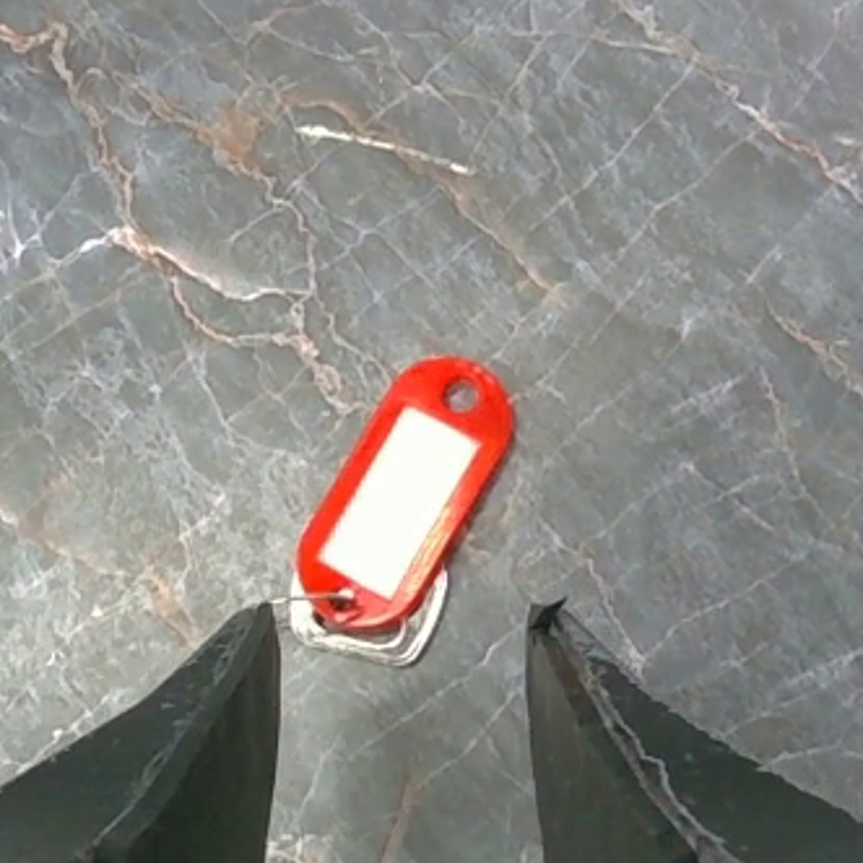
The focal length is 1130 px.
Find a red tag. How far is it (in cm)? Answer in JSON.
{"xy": [422, 463], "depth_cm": 18.2}
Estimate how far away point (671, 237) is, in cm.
19.2
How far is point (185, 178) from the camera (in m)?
0.209
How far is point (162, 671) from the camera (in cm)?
18.8
